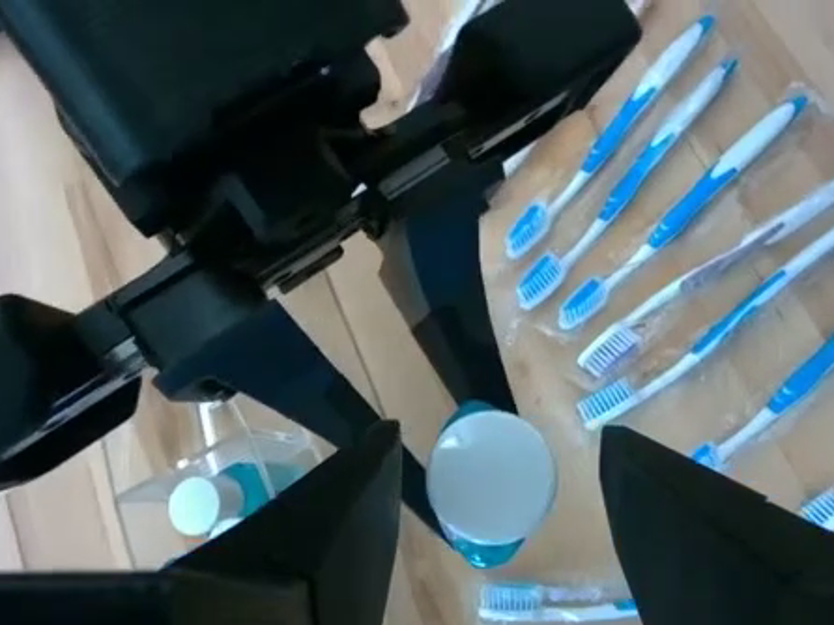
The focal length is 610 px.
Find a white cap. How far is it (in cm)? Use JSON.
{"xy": [206, 496], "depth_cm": 23.6}
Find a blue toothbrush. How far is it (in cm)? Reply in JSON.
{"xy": [546, 272], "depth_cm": 32.7}
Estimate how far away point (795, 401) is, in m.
0.299
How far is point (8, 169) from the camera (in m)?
0.412
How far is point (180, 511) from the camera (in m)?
0.237
